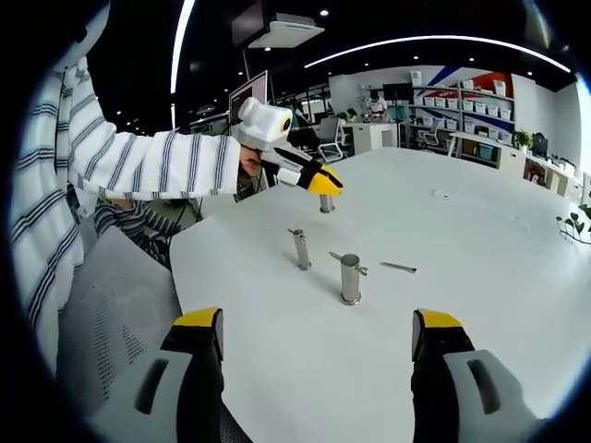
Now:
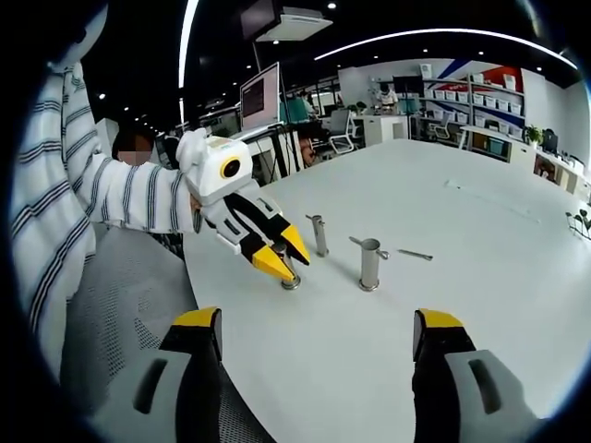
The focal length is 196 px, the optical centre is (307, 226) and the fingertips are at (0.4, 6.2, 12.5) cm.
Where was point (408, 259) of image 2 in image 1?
[391, 272]
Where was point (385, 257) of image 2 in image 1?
[364, 272]
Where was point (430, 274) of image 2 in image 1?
[415, 285]
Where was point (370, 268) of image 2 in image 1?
[351, 282]
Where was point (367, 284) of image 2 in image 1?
[348, 298]
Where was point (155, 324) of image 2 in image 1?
[143, 332]
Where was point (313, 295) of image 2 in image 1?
[295, 309]
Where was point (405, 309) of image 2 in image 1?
[389, 322]
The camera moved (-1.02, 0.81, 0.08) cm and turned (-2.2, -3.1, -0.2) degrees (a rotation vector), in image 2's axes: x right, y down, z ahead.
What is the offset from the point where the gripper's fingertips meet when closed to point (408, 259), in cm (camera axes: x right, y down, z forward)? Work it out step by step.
In image 1: (391, 272)
Lens distortion: small
With the camera's turn undone = (391, 272) rotated by (2.2, 3.1, 0.2) degrees = (403, 265)
Parallax in y = 265 - 259 = 6 px, too small to triangulate
Estimated depth: about 24.4 cm
Right of the camera: about 13.9 cm
Down from the camera: about 4.6 cm
Offset = (right, down, depth) - fingertips = (13.9, 4.6, 24.4) - (0.4, 6.2, 12.5) = (13.5, -1.6, 11.9) cm
If I closed now, would that point be between the fingertips? no
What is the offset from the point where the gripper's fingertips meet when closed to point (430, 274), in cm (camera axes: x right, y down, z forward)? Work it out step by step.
In image 1: (415, 285)
Lens distortion: too large to triangulate
Estimated depth: about 21.2 cm
Right of the camera: about 15.9 cm
Down from the camera: about 6.3 cm
Offset = (right, down, depth) - fingertips = (15.9, 6.3, 21.2) - (0.4, 6.2, 12.5) = (15.5, 0.1, 8.7) cm
If I closed now, would that point be between the fingertips? no
